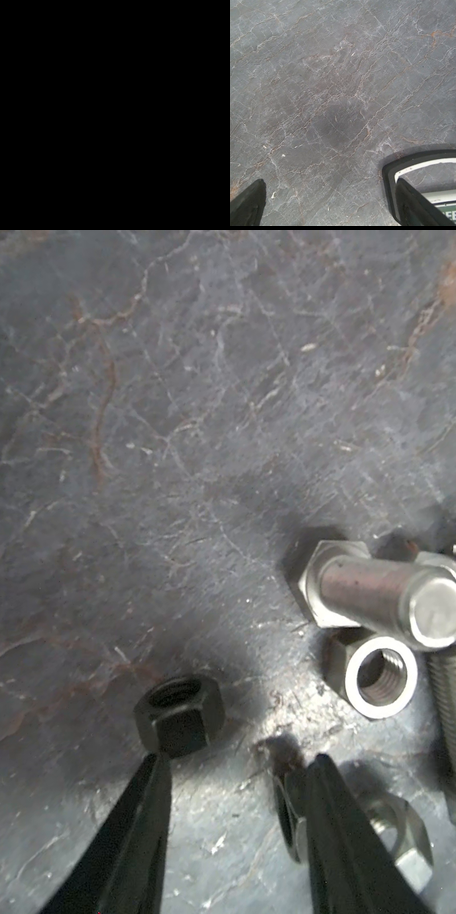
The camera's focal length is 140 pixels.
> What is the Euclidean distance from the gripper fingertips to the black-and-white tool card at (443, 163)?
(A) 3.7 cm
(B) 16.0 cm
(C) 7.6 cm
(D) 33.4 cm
B
